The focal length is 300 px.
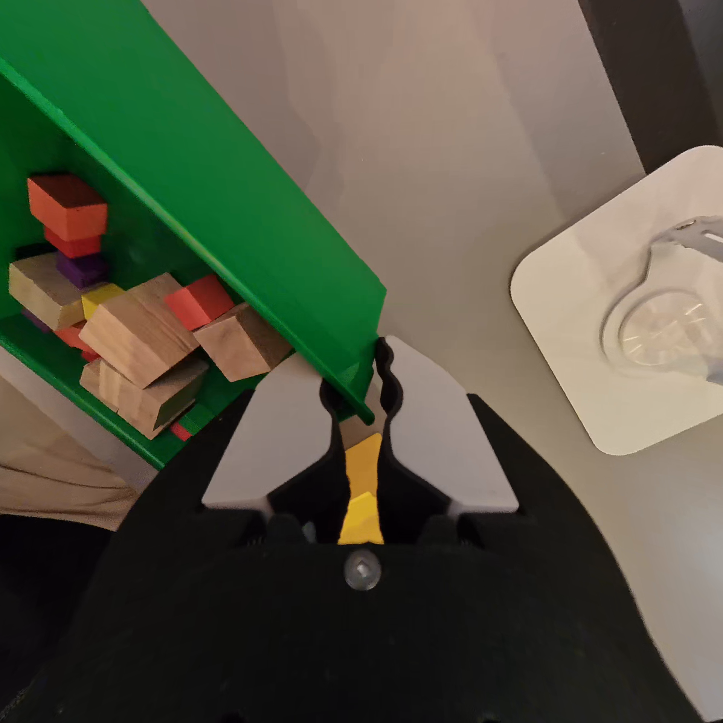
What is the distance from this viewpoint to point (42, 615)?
32.5 cm

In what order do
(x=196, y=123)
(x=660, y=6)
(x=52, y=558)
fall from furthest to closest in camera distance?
(x=52, y=558), (x=660, y=6), (x=196, y=123)

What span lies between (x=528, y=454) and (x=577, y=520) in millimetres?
17

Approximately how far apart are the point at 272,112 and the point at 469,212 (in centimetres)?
16.7

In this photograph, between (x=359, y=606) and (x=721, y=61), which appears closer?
(x=359, y=606)

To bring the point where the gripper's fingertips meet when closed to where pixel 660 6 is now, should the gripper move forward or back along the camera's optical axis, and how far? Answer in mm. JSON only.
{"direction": "forward", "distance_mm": 49}

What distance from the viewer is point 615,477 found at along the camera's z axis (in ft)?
1.031

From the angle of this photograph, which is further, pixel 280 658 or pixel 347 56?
pixel 347 56

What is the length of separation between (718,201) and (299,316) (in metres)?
0.325

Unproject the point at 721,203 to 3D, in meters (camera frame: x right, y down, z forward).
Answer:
(0.265, -0.116, 0.223)

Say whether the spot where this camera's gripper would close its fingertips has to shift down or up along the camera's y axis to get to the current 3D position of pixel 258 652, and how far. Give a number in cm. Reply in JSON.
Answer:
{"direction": "down", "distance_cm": 4.9}

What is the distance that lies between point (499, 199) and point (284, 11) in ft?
0.643

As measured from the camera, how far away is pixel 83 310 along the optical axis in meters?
0.198

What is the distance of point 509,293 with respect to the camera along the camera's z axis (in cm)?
25.9

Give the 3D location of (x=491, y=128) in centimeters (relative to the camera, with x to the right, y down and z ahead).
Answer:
(9.4, -16.9, 22.1)

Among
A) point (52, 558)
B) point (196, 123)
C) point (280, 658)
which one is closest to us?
point (280, 658)

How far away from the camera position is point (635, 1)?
7.59 inches

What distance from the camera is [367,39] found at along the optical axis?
20.8cm

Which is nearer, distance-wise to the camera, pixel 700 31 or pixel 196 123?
pixel 196 123

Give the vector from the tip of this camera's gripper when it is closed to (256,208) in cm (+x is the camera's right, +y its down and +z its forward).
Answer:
(-3.8, -4.5, -3.5)

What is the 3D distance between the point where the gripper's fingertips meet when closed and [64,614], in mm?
481

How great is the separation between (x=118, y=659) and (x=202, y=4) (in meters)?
0.337

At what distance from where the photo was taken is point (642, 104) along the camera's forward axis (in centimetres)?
21.0

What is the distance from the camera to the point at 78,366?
234 mm

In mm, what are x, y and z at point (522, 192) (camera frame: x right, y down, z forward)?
(124, -130, 233)

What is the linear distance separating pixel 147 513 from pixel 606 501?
421 millimetres

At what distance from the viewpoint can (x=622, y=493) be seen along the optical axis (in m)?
0.321
